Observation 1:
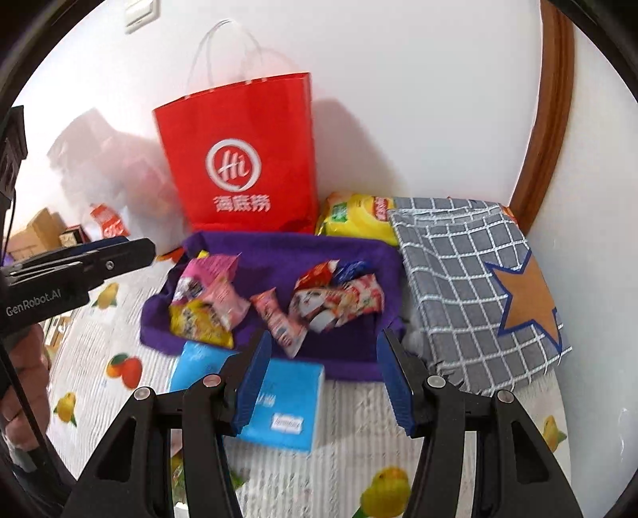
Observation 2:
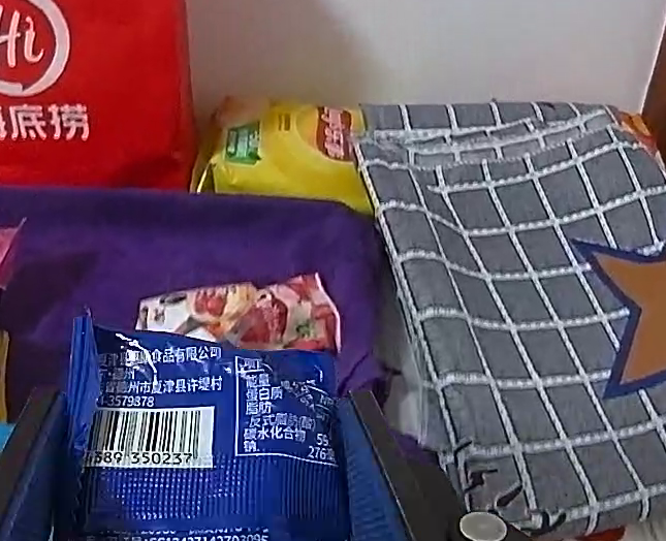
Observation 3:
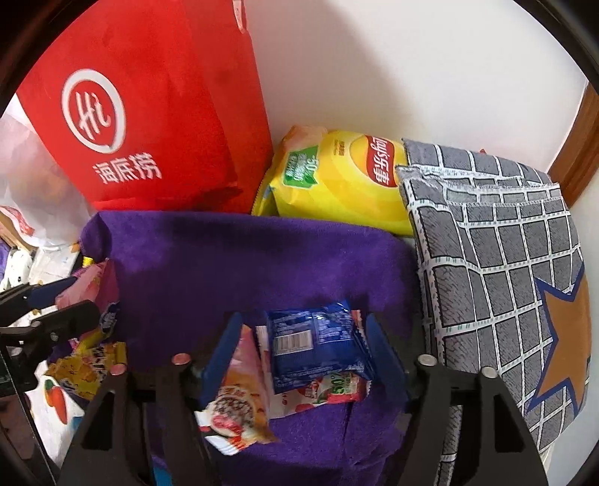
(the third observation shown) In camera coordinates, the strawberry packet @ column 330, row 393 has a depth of 126 millimetres.
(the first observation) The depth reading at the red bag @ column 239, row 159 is 301 millimetres.
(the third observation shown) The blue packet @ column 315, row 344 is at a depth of 121 millimetres.
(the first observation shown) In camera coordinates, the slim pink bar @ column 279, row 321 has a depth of 279 millimetres.
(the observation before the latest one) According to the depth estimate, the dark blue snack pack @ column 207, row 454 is 100 millimetres from the camera.
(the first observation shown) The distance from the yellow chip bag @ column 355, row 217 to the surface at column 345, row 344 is 210 millimetres.
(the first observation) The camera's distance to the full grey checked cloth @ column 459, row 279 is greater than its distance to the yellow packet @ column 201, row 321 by 59 millimetres.
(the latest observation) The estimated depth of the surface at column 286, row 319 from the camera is 133 millimetres.
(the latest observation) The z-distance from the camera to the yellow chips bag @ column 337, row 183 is 182 millimetres.
